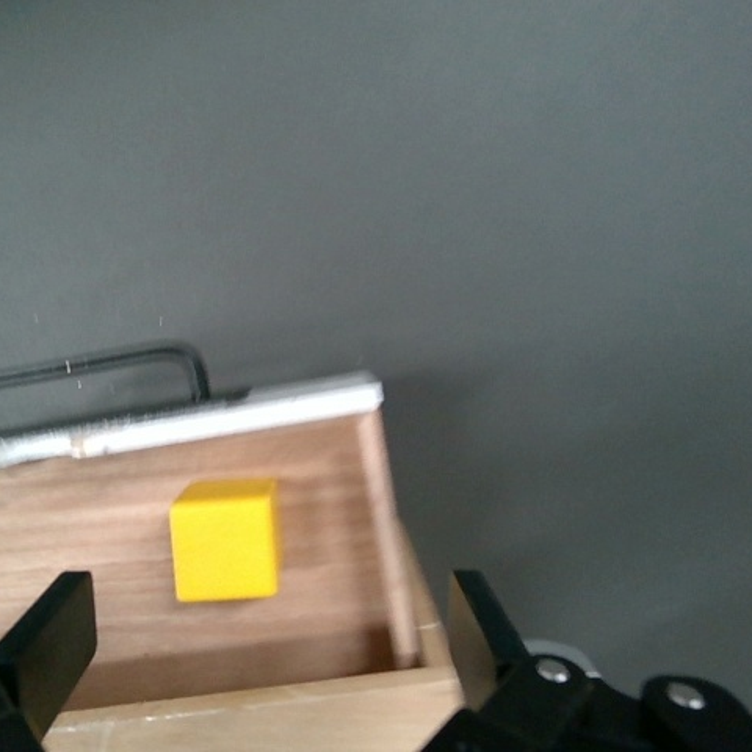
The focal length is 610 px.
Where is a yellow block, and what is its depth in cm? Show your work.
Pixel: (226, 539)
Opposite edges: (221, 480), (228, 600)
Size in the image = sqrt((228 - 221)^2 + (600 - 480)^2) = 120 px
True size: about 6.1 cm
Distance = focal length * true size / size in the image = 610 * 6.1 / 120 = 31.0 cm
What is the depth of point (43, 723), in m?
0.122
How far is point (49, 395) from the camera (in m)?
0.459
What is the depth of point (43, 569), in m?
0.342
